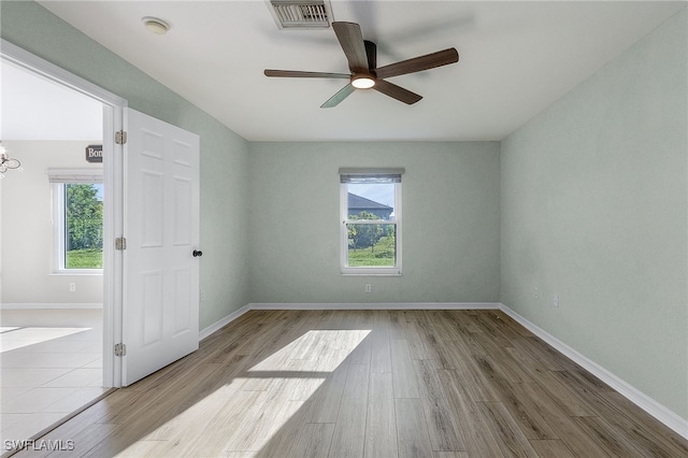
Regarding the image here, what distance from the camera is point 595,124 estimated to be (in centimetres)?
291

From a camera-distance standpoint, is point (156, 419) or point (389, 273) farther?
point (389, 273)

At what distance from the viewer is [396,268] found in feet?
17.4

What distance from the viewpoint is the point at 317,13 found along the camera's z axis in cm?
211

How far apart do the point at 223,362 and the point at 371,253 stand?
9.29 ft

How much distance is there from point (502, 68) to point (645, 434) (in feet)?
8.83

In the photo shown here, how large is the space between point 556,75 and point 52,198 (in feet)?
22.4

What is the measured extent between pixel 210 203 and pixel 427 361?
2.94 metres

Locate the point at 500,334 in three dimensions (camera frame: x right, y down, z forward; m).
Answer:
(1.76, 1.19, 3.90)

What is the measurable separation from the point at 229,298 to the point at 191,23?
10.8 feet

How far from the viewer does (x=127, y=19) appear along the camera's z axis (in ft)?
7.21

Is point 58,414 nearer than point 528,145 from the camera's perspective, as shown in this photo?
Yes

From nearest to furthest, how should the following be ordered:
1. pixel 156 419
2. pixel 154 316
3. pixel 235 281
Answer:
pixel 156 419 → pixel 154 316 → pixel 235 281

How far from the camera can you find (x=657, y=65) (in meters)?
2.26

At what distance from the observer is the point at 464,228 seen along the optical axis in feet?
17.0

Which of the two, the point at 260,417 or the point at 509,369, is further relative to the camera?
the point at 509,369

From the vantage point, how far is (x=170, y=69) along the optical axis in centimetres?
288

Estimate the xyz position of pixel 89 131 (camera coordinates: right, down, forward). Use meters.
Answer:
(-3.67, -1.40, 4.98)

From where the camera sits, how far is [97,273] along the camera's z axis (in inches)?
212

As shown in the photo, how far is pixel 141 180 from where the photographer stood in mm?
2779

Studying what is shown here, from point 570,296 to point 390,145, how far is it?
307cm

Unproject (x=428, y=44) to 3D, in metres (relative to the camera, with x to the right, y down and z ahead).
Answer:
(0.61, -1.32, 2.48)

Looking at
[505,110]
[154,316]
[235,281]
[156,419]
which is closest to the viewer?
[156,419]
